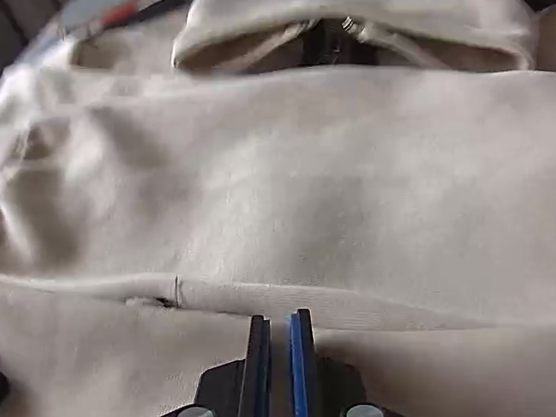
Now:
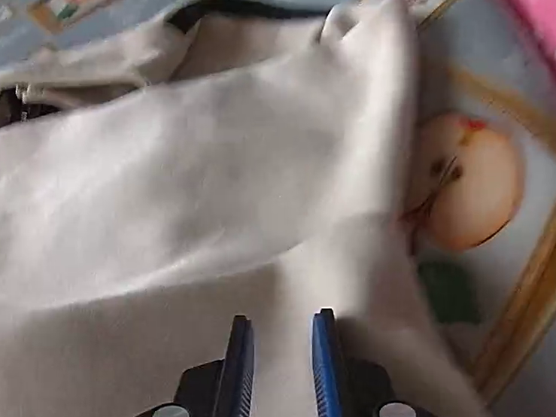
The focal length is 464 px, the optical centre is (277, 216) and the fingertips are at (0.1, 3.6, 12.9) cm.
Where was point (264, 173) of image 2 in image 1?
out of view
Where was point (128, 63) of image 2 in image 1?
[494, 31]
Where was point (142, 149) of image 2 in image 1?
out of view
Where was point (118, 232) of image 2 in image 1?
[550, 237]
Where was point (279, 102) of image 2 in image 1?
out of view
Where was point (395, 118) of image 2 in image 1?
out of view
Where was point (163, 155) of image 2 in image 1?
out of view
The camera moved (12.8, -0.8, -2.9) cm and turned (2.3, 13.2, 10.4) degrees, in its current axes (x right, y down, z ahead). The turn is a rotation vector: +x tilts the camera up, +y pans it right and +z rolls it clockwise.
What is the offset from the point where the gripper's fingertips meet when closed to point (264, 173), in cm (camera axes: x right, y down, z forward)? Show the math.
Same point in image 1: out of view, so can't triangulate
Depth: about 19.2 cm
Right of the camera = (x - centre x) * depth / focal length = (264 - 277) * 19.2 / 464 = -0.5 cm
Down from the camera = (y - centre y) * depth / focal length = (173 - 216) * 19.2 / 464 = -1.8 cm
Offset = (right, down, depth) - fingertips = (-0.5, -1.8, 19.2) - (0.1, 3.6, 12.9) = (-0.6, -5.4, 6.3) cm
Is that point where the fingertips would close? no
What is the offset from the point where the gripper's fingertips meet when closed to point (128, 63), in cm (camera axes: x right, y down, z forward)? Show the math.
Same point in image 1: (494, 31)
Lens distortion: too large to triangulate
Depth: about 24.7 cm
Right of the camera: about -8.6 cm
Down from the camera: about -8.8 cm
Offset = (right, down, depth) - fingertips = (-8.6, -8.8, 24.7) - (0.1, 3.6, 12.9) = (-8.7, -12.4, 11.8) cm
Is that point where the fingertips would close? no
